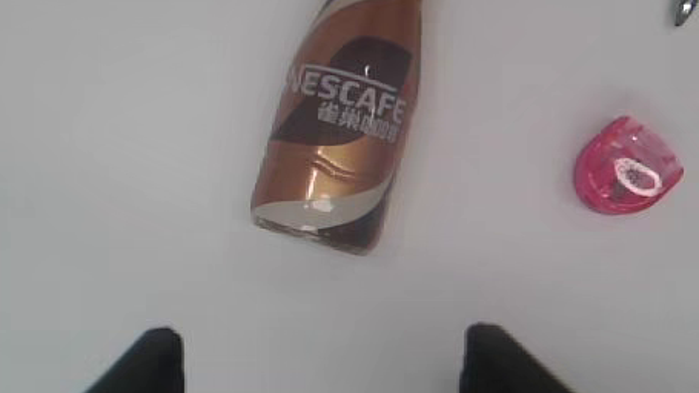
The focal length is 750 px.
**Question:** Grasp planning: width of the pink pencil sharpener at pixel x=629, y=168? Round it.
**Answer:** My estimate is 0.04 m.

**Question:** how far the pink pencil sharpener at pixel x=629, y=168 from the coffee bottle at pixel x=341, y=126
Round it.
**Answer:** My estimate is 0.13 m.

